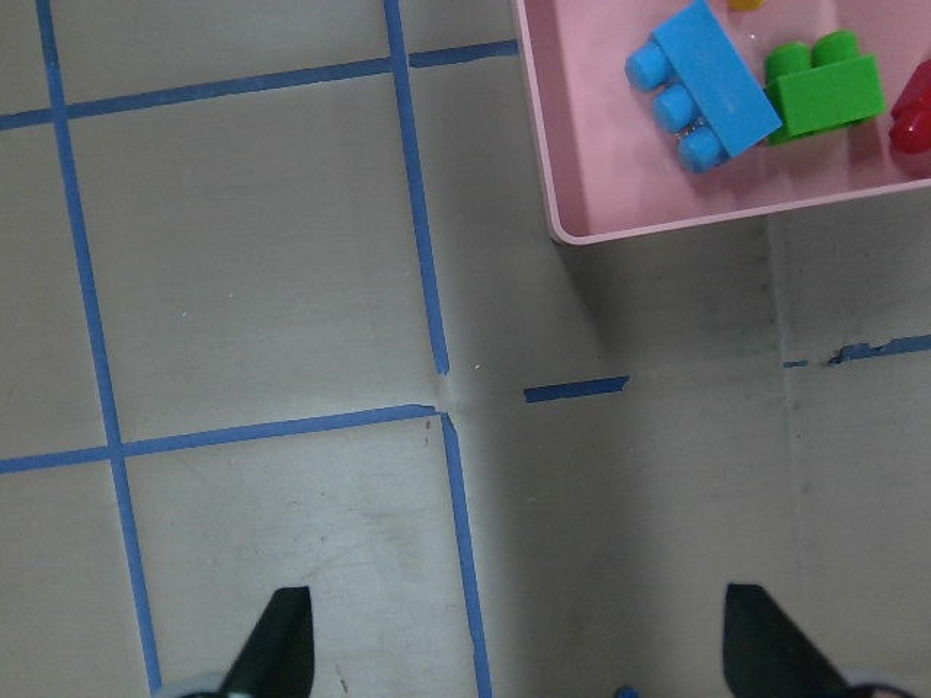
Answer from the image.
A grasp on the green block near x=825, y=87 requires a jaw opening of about 6.8 centimeters.
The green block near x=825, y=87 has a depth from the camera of 42.8 centimeters.
